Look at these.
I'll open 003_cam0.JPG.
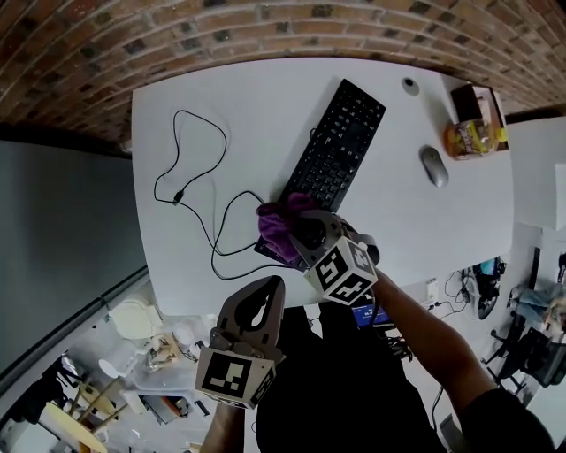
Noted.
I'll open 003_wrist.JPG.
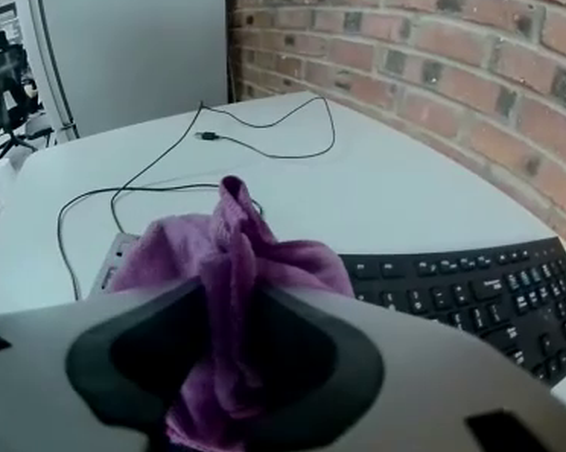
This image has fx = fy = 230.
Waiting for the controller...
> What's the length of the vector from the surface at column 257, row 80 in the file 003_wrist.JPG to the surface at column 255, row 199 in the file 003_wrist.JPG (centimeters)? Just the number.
58
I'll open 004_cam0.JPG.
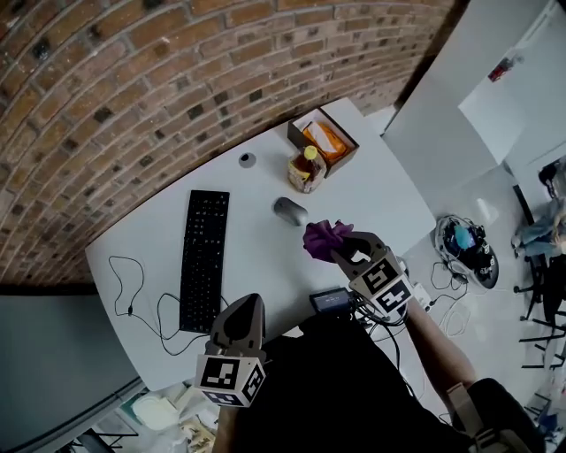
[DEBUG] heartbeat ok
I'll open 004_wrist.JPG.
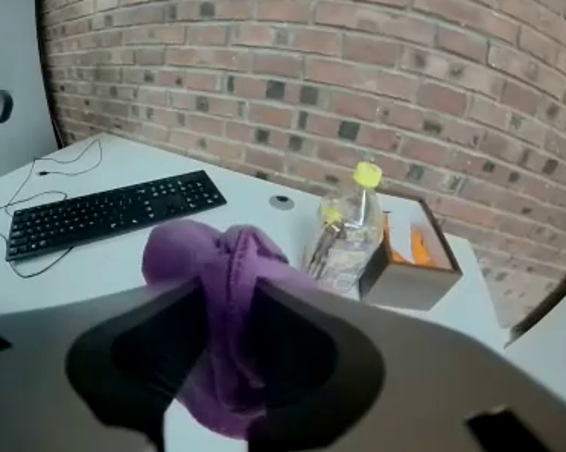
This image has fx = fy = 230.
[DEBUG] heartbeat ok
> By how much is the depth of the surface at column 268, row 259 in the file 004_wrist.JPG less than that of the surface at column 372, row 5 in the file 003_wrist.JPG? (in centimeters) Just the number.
17
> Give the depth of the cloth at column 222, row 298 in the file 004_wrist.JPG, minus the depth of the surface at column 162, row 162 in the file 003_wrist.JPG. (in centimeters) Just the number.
-15
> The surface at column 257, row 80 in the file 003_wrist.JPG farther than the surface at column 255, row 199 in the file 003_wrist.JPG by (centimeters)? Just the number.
39
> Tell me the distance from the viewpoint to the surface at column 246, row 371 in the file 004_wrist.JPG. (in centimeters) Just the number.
11
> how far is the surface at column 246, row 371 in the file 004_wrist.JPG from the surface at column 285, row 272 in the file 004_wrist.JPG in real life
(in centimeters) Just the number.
5
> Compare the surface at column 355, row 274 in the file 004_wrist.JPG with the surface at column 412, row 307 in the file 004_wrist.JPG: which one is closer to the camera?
surface at column 355, row 274 in the file 004_wrist.JPG
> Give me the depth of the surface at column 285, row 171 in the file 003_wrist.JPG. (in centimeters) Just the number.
27
